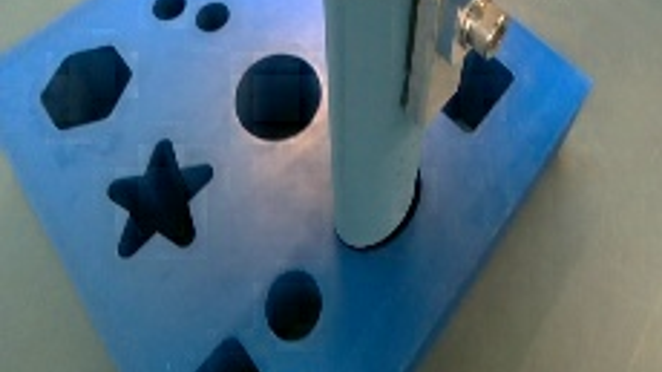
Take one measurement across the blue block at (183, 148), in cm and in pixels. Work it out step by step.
Actual size ≈ 23.7 cm
Opposite edges: (27, 41), (441, 324)
Size in pixels = √((441 - 27)² + (324 - 41)²) = 501 px
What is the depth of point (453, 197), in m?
0.20
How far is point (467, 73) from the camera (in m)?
0.26
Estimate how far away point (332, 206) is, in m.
0.20
